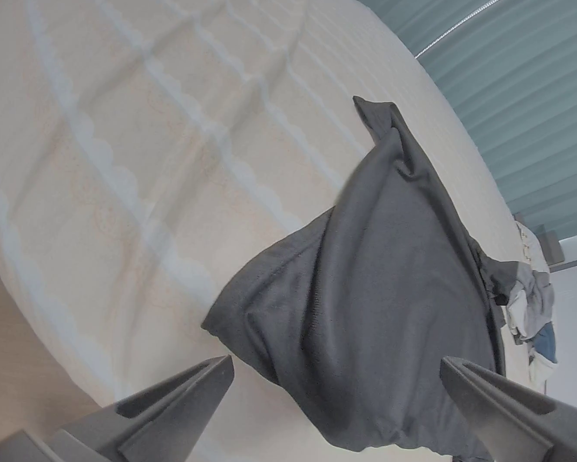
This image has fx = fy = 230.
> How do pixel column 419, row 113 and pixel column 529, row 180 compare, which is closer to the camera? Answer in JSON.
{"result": "pixel column 419, row 113"}
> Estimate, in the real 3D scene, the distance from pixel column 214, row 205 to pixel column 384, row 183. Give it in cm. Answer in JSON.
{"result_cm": 18.9}
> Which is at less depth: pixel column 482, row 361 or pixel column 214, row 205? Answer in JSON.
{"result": "pixel column 214, row 205"}
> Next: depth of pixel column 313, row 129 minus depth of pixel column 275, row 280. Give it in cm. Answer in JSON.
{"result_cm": 8.0}
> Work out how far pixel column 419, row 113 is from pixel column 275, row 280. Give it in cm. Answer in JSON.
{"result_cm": 54.9}
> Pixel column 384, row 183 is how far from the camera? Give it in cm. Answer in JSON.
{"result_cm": 24.3}
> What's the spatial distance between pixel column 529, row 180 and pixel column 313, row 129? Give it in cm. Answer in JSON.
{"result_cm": 176.7}
